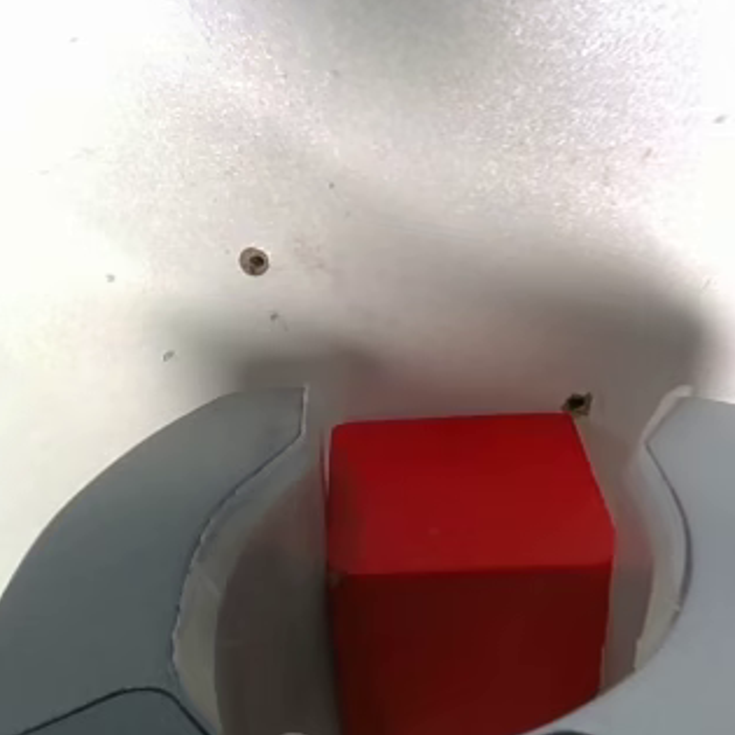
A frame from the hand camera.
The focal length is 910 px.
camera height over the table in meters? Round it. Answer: It's 0.13 meters up.
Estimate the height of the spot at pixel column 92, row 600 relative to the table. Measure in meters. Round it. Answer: Its height is 0.07 meters.
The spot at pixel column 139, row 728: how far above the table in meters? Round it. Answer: It's 0.08 meters up.
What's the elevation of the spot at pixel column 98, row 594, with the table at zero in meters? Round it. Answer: Its height is 0.07 meters.
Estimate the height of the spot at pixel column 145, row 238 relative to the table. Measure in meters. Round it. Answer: Its height is 0.00 meters.
